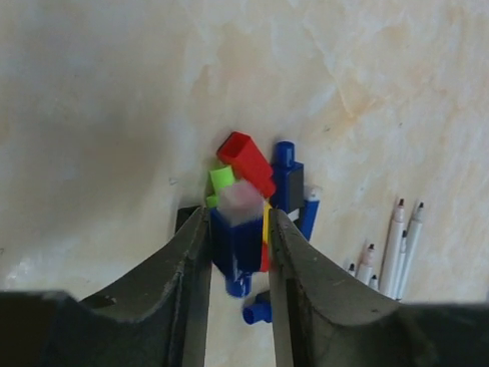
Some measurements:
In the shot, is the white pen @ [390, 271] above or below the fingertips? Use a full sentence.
The white pen @ [390, 271] appears below the fingertips in the shot.

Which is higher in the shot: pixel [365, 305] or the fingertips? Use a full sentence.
In the shot, the fingertips appear higher than pixel [365, 305].

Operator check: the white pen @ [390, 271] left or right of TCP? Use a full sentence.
Relative to the gripper, the white pen @ [390, 271] is on the right.

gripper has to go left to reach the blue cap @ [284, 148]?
Nope.

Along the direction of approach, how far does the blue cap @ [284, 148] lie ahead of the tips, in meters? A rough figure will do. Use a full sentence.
Depth-wise, along the approach, the blue cap @ [284, 148] lies in front of the fingers by 0.05 m.

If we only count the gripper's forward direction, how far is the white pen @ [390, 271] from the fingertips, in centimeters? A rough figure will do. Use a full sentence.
To be level with the white pen @ [390, 271], the gripper must still advance 7 cm.

